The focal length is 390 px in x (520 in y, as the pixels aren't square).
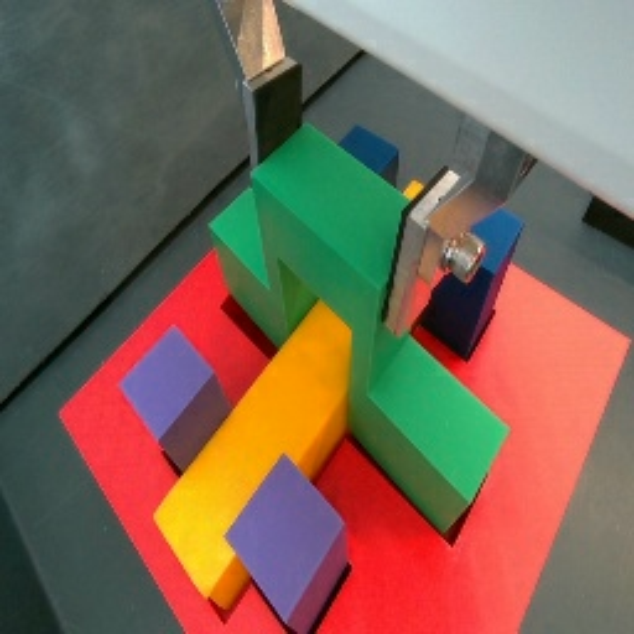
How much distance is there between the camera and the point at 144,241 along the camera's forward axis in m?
0.336

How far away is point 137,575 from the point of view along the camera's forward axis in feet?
0.756

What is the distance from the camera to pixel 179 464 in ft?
0.553

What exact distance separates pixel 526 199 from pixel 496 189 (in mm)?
283

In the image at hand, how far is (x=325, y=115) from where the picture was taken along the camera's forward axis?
414 mm

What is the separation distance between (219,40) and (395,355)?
30.9 cm

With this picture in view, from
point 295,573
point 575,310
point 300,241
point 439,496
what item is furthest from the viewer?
point 575,310

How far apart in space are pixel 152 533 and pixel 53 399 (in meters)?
0.160

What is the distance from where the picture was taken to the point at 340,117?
16.08 inches

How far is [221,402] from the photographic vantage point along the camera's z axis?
0.173 metres

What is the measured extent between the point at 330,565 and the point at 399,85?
39.6 centimetres

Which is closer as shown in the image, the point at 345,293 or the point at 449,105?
the point at 345,293

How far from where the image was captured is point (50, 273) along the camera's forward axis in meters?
0.302

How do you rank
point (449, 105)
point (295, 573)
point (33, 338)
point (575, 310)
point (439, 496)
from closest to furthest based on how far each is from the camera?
point (295, 573)
point (439, 496)
point (575, 310)
point (33, 338)
point (449, 105)

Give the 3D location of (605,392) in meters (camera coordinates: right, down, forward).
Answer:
(0.151, 0.028, 0.196)

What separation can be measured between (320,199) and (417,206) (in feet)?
0.142

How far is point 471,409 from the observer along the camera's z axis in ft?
0.549

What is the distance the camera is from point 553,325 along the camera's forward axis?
0.708 ft

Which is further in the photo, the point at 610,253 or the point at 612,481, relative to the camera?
the point at 610,253

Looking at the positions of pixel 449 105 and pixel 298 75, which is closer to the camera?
pixel 298 75

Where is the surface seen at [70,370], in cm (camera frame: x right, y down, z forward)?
(-18.7, 3.0, 30.2)

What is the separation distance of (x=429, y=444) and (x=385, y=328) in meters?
0.045

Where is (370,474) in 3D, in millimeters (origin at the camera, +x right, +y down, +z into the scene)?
(30, 57, 190)
